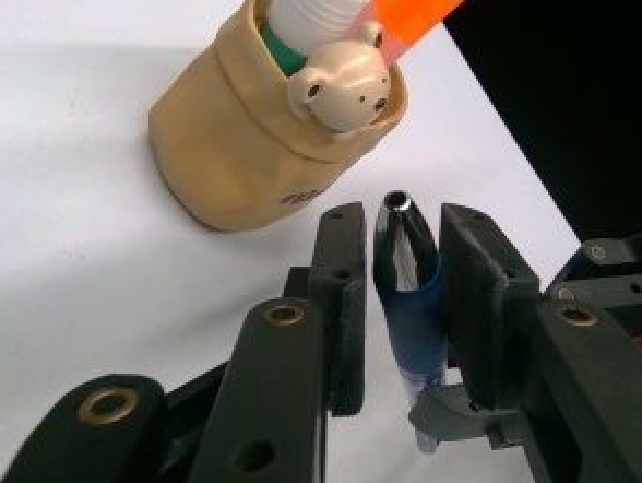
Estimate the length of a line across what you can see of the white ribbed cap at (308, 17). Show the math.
True size: about 3.0 cm
Endpoints: (267, 17), (357, 17)
Size in the image = 357 - 267 = 90 px
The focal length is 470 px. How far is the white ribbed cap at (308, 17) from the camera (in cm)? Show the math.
Distance from the camera = focal length * true size / size in the image = 470 * 3.0 / 90 = 15.7 cm
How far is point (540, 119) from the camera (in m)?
0.645
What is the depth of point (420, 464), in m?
0.221
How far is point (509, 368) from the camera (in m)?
0.082
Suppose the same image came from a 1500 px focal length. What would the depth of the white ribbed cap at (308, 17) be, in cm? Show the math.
Distance from the camera = focal length * true size / size in the image = 1500 * 3.0 / 90 = 50.0 cm
